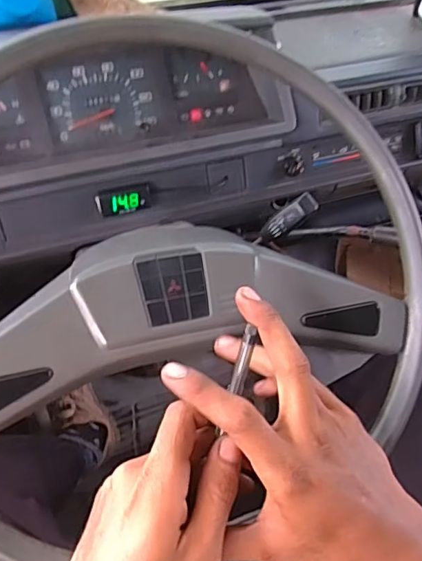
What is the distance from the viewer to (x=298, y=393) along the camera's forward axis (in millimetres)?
303

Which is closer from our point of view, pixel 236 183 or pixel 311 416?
pixel 311 416

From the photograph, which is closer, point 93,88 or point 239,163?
point 93,88

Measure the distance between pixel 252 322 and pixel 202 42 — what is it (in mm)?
215

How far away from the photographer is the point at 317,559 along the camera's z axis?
308mm

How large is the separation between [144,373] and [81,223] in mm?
545

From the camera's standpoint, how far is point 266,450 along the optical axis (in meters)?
0.290

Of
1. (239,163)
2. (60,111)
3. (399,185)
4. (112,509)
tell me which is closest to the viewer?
(112,509)

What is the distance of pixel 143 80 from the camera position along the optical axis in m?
0.580

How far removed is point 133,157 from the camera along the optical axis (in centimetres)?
53.1

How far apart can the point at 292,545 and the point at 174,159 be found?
1.242ft

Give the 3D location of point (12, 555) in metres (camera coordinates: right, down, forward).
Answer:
(-0.118, 0.165, 0.314)

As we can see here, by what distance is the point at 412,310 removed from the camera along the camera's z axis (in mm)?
387

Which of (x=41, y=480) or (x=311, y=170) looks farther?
(x=311, y=170)

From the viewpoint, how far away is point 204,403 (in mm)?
290

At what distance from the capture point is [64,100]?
0.566m

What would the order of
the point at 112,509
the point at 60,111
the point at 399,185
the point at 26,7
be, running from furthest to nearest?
the point at 60,111, the point at 26,7, the point at 399,185, the point at 112,509

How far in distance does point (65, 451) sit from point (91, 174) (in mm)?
453

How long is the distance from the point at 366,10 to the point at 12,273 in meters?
0.614

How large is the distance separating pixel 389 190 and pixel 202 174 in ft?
0.958

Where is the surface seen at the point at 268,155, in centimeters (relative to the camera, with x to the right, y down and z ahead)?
(7.3, -15.9, 63.3)

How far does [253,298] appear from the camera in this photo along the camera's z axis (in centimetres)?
31.8

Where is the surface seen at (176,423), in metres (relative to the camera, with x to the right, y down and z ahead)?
(-0.020, 0.084, 0.302)
